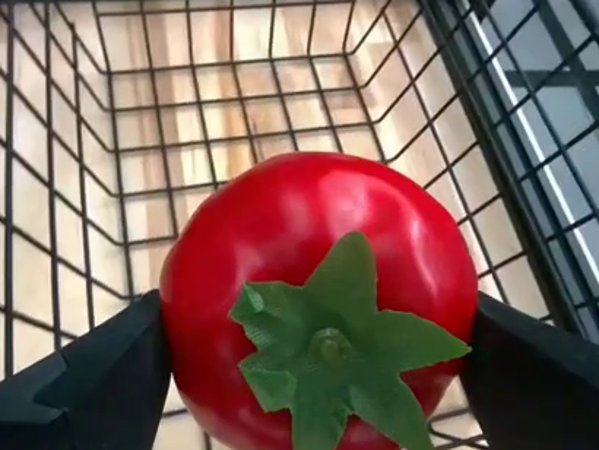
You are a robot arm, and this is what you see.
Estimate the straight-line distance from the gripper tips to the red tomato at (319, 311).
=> It measures 0.029m.
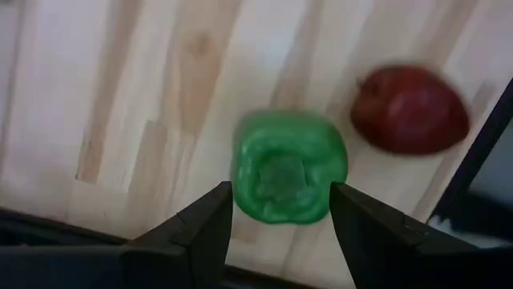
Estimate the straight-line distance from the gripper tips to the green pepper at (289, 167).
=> It measures 0.039m.
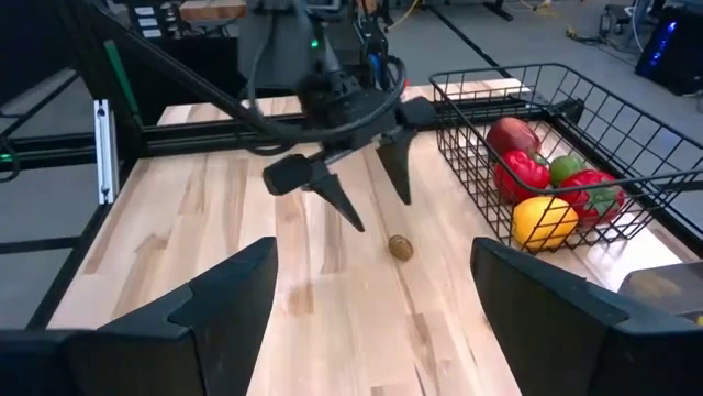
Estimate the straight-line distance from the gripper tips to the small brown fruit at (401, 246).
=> It measures 0.315m.
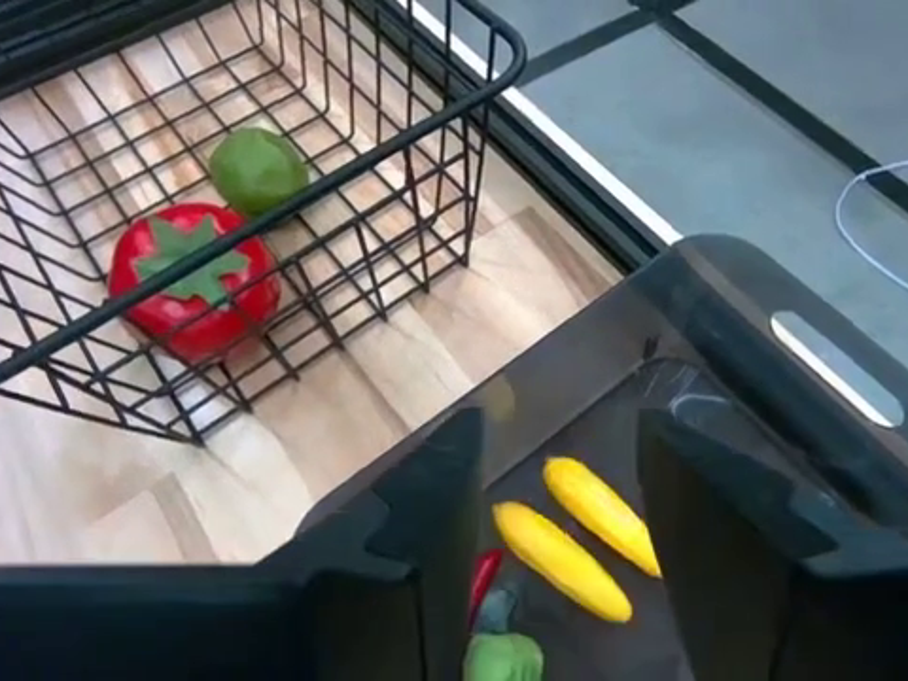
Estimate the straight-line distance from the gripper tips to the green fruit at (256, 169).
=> It measures 0.262m.
